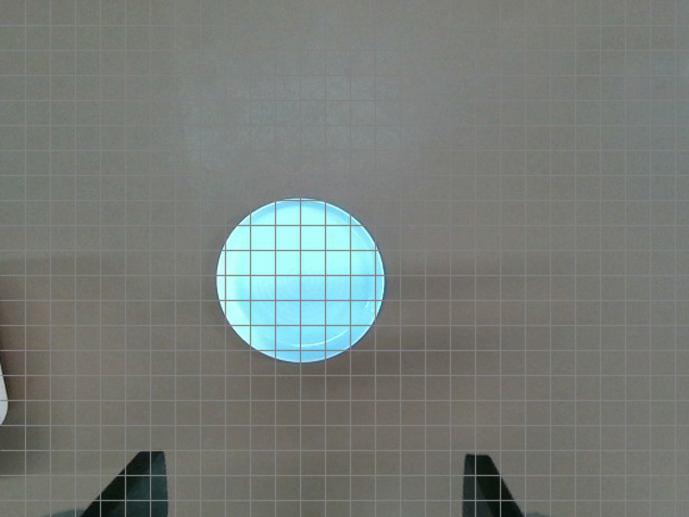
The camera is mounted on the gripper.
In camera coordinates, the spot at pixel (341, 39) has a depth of 548 millimetres.
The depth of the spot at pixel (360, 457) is 613 millimetres.
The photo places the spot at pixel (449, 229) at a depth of 578 millimetres.
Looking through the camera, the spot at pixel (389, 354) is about 596 millimetres away.
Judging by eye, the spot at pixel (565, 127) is 566 millimetres from the camera.
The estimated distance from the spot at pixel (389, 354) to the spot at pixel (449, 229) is 161 millimetres.
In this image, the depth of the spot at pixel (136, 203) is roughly 565 millimetres.
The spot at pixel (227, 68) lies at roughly 549 millimetres from the camera.
